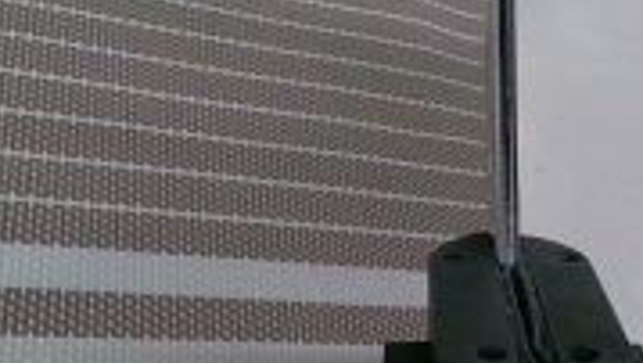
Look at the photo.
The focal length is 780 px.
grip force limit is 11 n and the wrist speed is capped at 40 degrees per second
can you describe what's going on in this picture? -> a woven, striped sheet that looks like a placemat fills most of the view. a dark gripper part with a thin upright metallic strip is at the lower right, and there's a plain pale surface behind it on the right.
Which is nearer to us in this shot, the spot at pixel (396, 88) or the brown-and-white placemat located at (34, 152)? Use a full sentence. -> In the comparison between the spot at pixel (396, 88) and the brown-and-white placemat located at (34, 152), the closer to the camera is the brown-and-white placemat located at (34, 152).
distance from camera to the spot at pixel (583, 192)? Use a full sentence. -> Looking through the camera, the spot at pixel (583, 192) is about 140 mm away.
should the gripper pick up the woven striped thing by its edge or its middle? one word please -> edge
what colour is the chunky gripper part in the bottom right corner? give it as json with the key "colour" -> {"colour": "black"}
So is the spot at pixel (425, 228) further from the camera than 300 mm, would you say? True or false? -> false
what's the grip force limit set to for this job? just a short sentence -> the grip force limit is 11 n.
